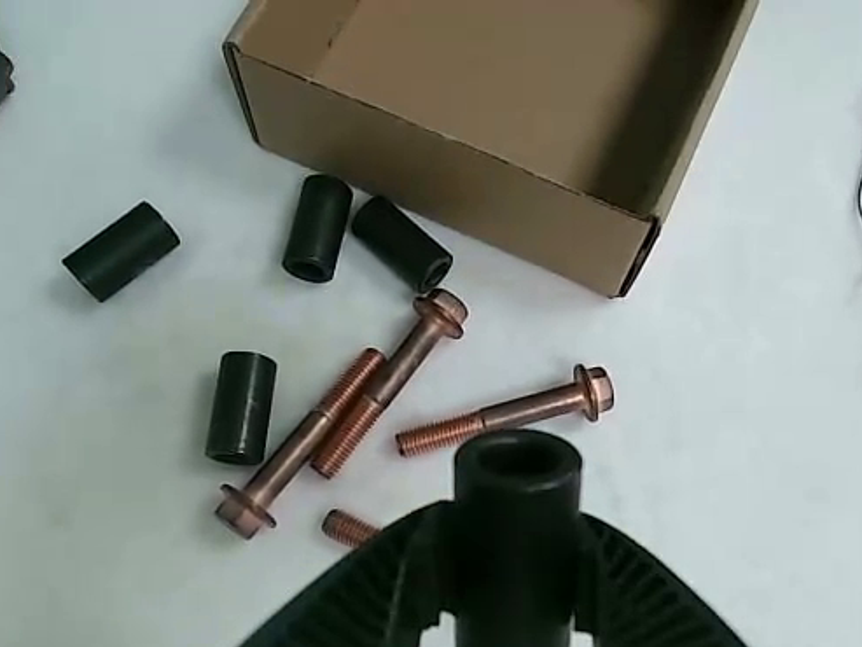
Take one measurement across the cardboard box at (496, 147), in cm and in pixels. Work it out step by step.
Physical size ≈ 15.3 cm
Endpoints: (266, 147), (695, 147)
Size in the image = 695 − 266 = 429 px
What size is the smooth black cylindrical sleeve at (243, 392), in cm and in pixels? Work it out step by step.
Physical size ≈ 3.6 cm
Endpoints: (233, 464), (249, 352)
Size in the image = √((249 − 233)² + (464 − 352)²) = 113 px
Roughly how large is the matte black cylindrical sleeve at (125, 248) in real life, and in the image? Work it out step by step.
Physical size ≈ 3.3 cm
Endpoints: (81, 282), (164, 220)
Size in the image = √((164 − 81)² + (282 − 220)²) = 104 px
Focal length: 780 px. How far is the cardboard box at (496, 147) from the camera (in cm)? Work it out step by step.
Distance = focal length × physical size / size in the image = 780 × 15.3 / 429 = 27.8 cm
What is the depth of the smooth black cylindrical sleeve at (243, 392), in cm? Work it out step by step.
Distance = focal length × physical size / size in the image = 780 × 3.6 / 113 = 24.8 cm
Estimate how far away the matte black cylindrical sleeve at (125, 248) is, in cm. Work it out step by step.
Distance = focal length × physical size / size in the image = 780 × 3.3 / 104 = 24.8 cm
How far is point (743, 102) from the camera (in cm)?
32.6
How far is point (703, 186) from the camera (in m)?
0.312
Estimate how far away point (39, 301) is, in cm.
26.7
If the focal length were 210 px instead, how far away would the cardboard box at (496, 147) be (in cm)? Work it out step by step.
Distance = focal length × physical size / size in the image = 210 × 15.3 / 429 = 7.5 cm
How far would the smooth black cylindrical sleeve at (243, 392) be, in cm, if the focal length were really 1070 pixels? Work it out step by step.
Distance = focal length × physical size / size in the image = 1070 × 3.6 / 113 = 34.1 cm
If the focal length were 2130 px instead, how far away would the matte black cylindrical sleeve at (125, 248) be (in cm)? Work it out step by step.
Distance = focal length × physical size / size in the image = 2130 × 3.3 / 104 = 67.6 cm
